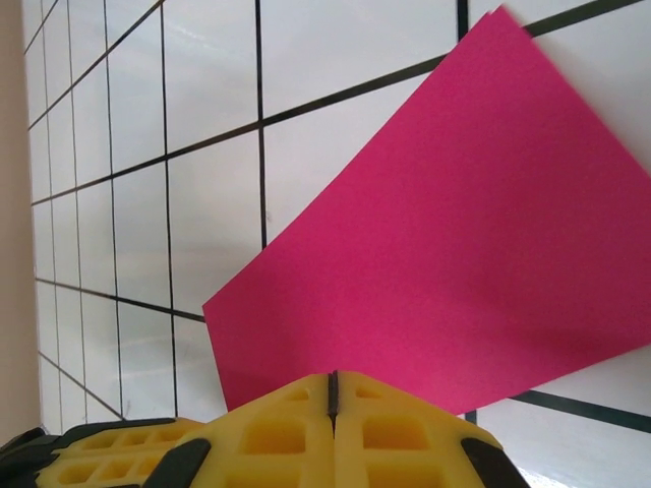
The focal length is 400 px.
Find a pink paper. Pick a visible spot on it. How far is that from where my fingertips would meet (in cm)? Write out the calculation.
Where the fingertips would meet: at (334, 396), depth ≈ 9.3 cm
Pink paper: at (469, 266), depth ≈ 12.2 cm
Forward = object depth - fingertip depth = 12.2 - 9.3 = 2.9 cm
Right of the fingertips ≈ 4.2 cm
Down from the fingertips ≈ -2.9 cm
Straight-line distance = sqrt(forward^2 + right^2 + down^2) = sqrt(2.9^2 + 4.2^2 + (-2.9)^2) = 5.9 cm
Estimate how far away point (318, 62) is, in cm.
16.2
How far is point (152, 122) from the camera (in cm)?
27.1
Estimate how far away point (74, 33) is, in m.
0.380
